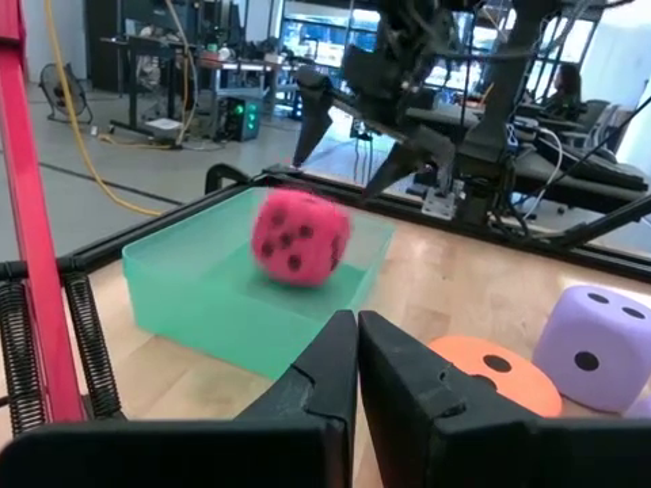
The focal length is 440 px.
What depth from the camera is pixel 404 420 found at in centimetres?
7.1

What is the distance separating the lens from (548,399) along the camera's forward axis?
0.832ft

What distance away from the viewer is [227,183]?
0.765 m

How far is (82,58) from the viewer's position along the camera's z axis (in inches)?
192.36

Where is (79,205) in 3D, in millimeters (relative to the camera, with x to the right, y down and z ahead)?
(-1494, -234, 2616)

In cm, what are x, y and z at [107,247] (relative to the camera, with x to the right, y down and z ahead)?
(-22.9, 0.4, 45.5)

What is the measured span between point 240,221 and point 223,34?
4.322 meters

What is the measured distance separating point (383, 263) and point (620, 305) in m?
0.281

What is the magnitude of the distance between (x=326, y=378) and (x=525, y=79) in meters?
0.715

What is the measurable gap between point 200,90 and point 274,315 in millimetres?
4498

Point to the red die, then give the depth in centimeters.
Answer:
(301, 237), 45.0 centimeters

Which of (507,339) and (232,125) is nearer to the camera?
(507,339)

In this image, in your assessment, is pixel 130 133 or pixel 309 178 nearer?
pixel 309 178

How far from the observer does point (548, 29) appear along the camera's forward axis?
672mm

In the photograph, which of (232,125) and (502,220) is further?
(232,125)

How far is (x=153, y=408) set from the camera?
29.1cm

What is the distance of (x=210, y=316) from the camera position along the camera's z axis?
0.332 meters

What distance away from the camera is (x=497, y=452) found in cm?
4.3
